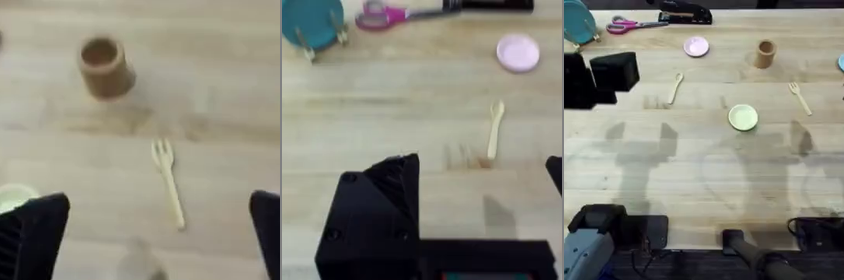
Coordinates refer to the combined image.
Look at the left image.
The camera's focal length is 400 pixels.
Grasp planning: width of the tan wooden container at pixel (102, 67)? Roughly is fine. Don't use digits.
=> Two inches
